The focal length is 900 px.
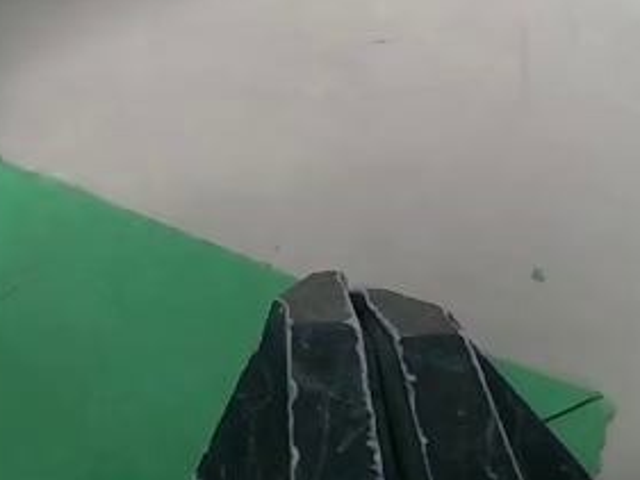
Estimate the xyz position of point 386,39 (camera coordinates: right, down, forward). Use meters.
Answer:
(0.010, -0.029, 0.129)

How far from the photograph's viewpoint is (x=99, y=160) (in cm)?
11.7

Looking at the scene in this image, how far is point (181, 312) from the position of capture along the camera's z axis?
107 mm

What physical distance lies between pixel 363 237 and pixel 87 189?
0.04 meters

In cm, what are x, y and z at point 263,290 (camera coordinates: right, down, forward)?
(-0.7, 0.6, 10.9)

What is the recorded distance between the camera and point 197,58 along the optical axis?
0.13 meters

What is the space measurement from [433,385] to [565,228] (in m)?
0.05

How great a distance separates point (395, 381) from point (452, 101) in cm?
6.1

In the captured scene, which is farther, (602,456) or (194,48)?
(194,48)

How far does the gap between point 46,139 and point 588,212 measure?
7.2cm

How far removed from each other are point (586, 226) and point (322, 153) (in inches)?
1.39

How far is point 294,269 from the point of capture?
0.364ft

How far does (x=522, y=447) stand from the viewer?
0.07 m

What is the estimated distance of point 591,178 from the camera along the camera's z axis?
0.12m

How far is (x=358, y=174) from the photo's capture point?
0.385 feet

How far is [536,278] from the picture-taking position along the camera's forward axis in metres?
0.11

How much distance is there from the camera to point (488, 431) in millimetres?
69

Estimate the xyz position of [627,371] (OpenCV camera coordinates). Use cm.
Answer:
(3.6, 1.5, 10.5)

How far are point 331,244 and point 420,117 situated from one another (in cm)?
2.4
